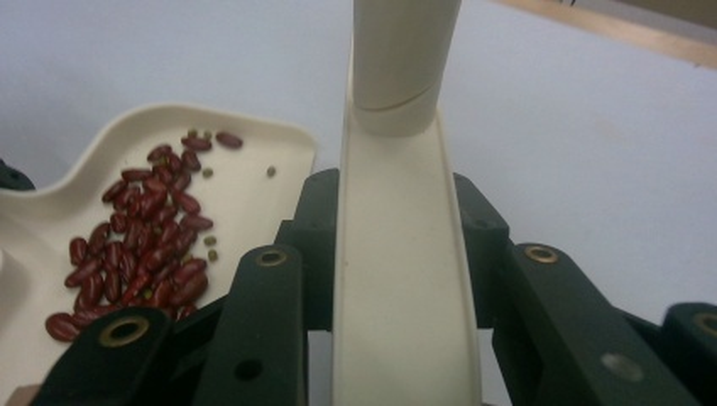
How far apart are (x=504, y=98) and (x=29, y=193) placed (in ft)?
0.915

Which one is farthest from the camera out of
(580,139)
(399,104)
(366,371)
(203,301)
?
(580,139)

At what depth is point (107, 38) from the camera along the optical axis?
0.932ft

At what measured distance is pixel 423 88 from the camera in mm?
87

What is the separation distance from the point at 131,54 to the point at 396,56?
0.273 meters

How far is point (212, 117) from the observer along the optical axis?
0.217 metres

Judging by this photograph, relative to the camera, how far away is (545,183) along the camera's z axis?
21.5cm

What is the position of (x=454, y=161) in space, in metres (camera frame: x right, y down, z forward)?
(0.058, -0.025, 0.222)

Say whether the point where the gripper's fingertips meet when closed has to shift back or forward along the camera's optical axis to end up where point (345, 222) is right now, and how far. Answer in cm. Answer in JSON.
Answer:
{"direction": "back", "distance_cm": 3.3}

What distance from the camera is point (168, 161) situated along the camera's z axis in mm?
197

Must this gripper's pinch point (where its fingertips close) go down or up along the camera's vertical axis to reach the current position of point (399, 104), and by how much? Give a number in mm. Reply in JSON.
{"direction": "up", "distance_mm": 30}

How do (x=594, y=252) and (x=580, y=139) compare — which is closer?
(x=594, y=252)

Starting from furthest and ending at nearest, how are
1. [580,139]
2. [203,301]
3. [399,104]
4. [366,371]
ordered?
[580,139], [203,301], [399,104], [366,371]

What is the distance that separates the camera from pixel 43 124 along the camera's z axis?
0.224 meters

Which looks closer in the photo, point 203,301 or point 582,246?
point 203,301

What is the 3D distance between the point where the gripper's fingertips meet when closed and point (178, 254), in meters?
0.109

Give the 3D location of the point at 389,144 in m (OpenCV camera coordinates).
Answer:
(0.008, -0.015, 0.093)

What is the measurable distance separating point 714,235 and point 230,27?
0.356 m

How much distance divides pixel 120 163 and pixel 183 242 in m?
0.063

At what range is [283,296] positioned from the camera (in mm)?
64

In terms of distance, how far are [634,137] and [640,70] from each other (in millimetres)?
95

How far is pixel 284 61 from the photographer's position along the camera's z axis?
27.8 centimetres

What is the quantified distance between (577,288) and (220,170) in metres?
0.189

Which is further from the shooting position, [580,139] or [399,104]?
[580,139]

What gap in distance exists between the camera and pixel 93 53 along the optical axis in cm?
27.1

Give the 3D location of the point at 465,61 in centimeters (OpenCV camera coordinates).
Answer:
(8.6, -11.2, 29.1)

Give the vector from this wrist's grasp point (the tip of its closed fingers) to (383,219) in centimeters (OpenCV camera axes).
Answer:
(-0.3, -0.3, -3.3)
